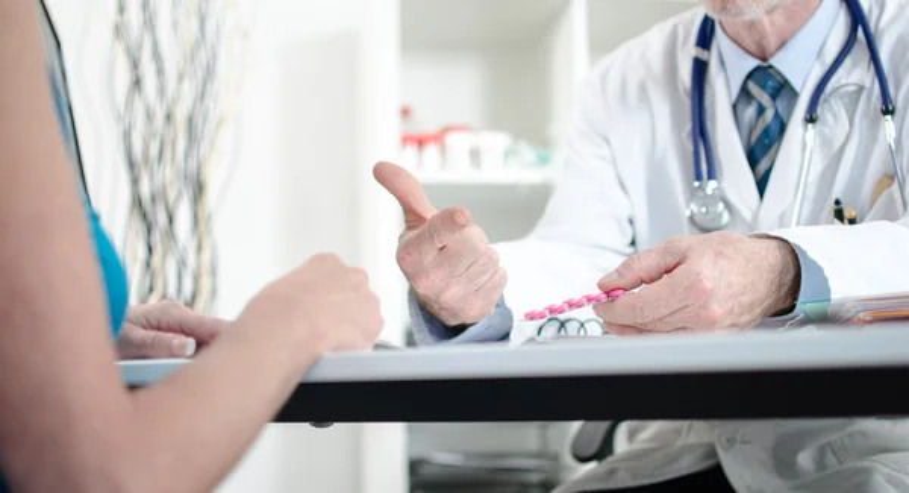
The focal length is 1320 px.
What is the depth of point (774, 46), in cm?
125.6
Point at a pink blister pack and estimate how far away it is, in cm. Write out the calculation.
Location: (571, 305)
Endpoints: (521, 320), (624, 292)
Size in pixels = √((624 − 521)² + (320 − 292)²) = 107 px
Actual size ≈ 8.0 cm
Depth = focal length × actual size / size in pixels = 1320 × 8.0 / 107 = 98.7 cm
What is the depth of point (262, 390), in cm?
67.4
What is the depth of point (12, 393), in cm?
62.1
